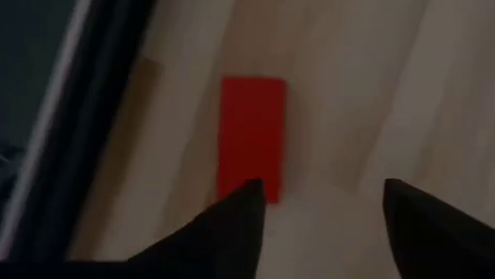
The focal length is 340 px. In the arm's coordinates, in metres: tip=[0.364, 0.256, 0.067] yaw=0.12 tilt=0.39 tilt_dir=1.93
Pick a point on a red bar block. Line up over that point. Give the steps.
Red bar block: at (251, 137)
Where the gripper would land: (328, 177)
Offset right in the picture: about -0.036 m
Offset up in the picture: about 0.019 m
Picture right, in the arm's axes = (cos(yaw), sin(yaw)) = (cos(0.12), sin(0.12)) = (0.993, 0.120)
Picture up, in the arm's axes = (-sin(yaw), cos(yaw)) = (-0.120, 0.993)
Move = offset right * picture right + offset up * picture up = -0.036 * (0.993, 0.120) + 0.019 * (-0.120, 0.993) = (-0.038, 0.015) m
Target = tip + move = (0.364, 0.256) + (-0.038, 0.015) = (0.326, 0.271) m
Distance to move = sqrt((-0.038)^2 + 0.015^2) = 0.041 m
Lined up before the move (within 0.02 m)? 0.041 >= 0.02, so no
